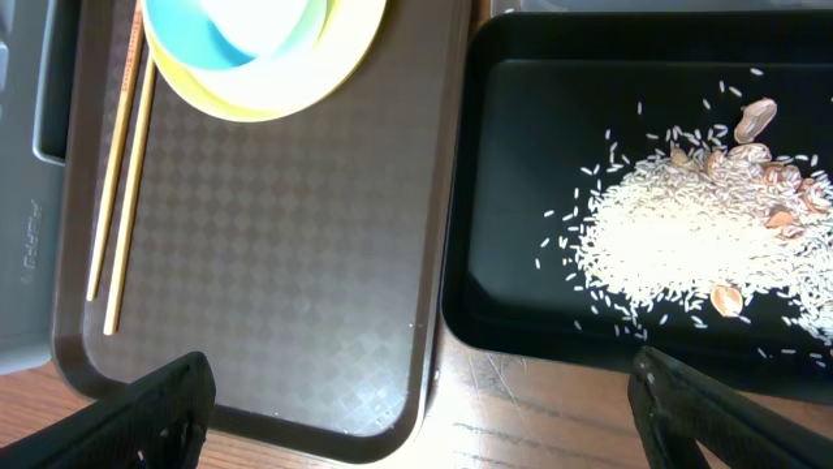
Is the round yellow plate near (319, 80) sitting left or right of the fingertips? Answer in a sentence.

To reach the round yellow plate near (319, 80), the hand has to go left.

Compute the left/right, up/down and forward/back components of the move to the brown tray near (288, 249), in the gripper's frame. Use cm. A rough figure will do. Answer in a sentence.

The hand-frame displacement from the fingertips to the brown tray near (288, 249) is 9 centimetres left, 6 centimetres down and 20 centimetres forward.

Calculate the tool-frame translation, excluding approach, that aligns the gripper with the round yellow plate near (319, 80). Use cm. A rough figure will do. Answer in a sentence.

The sideways and vertical offset from the gripper's axis to the round yellow plate near (319, 80) is 7 centimetres left and 5 centimetres up.

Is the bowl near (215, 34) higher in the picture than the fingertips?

Yep.

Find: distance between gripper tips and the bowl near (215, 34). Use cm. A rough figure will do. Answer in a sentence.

From the end effector fingertips to the bowl near (215, 34) it is 31 centimetres.

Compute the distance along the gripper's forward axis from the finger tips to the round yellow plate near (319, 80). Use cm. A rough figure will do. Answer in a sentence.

The forward offset of the round yellow plate near (319, 80) from the gripper's fingertips along the tool axis is 24 centimetres.

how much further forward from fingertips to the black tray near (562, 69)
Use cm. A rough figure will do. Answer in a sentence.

Ignoring sideways offset, the black tray near (562, 69) is ahead of the fingertips along the gripper's pointing direction by 21 centimetres.

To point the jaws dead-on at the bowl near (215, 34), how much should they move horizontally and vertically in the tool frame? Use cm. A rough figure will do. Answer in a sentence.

The sideways and vertical offset from the gripper's axis to the bowl near (215, 34) is 14 centimetres left and 8 centimetres up.

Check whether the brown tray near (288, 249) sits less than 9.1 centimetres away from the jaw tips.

nope

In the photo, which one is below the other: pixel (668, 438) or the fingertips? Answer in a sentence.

In the photo, pixel (668, 438) is below the fingertips.

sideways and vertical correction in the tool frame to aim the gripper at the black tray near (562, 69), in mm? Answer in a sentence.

Aligning the claw with the black tray near (562, 69) in gripper coordinates takes 92 millimetres right and 55 millimetres up.

